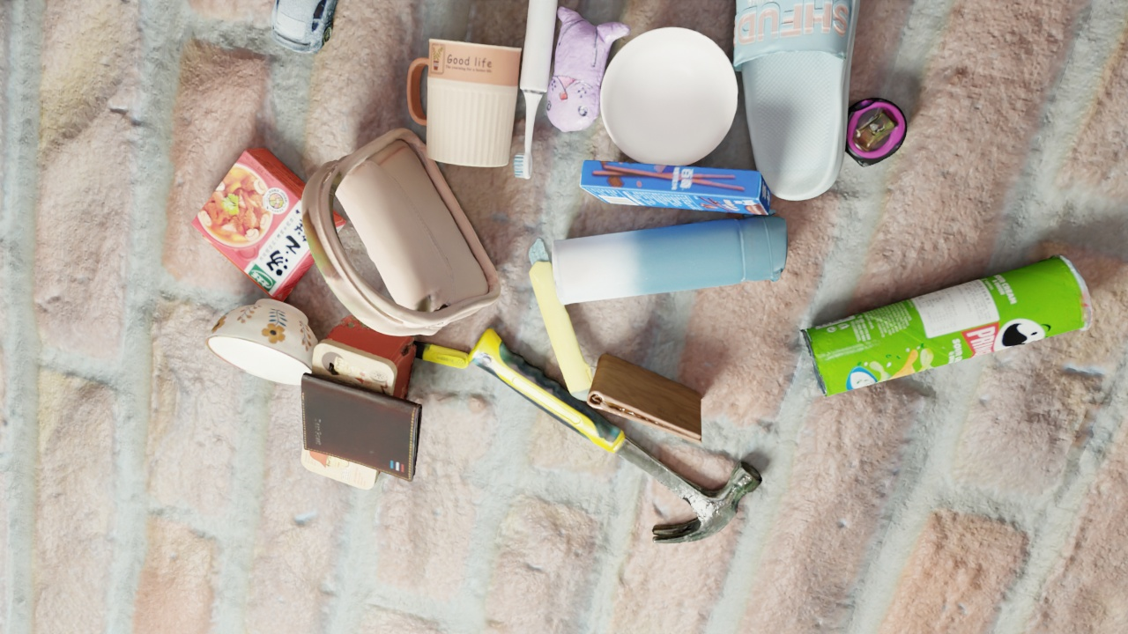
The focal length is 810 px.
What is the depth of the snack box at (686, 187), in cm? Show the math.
Opposite edges: (579, 179), (771, 194)
Physical span ≈ 17.1 cm
Apparent span = √((771 − 579)² + (194 − 179)²) = 193 px
Depth = focal length × physical span / apparent span = 810 × 17.1 / 193 = 71.8 cm
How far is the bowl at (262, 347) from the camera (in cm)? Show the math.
Opposite edges: (212, 328), (311, 371)
Physical span ≈ 11.3 cm
Apparent span = √((311 − 212)² + (371 − 328)²) = 108 px
Depth = focal length × physical span / apparent span = 810 × 11.3 / 108 = 84.8 cm
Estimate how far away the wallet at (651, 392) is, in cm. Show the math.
Opposite edges: (593, 378), (701, 414)
Physical span ≈ 11.2 cm
Apparent span = √((701 − 593)² + (414 − 378)²) = 114 px
Depth = focal length × physical span / apparent span = 810 × 11.2 / 114 = 79.6 cm
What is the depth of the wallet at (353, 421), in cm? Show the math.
Opposite edges: (301, 408), (418, 442)
Physical span ≈ 12.0 cm
Apparent span = √((418 − 301)² + (442 − 408)²) = 122 px
Depth = focal length × physical span / apparent span = 810 × 12.0 / 122 = 79.7 cm
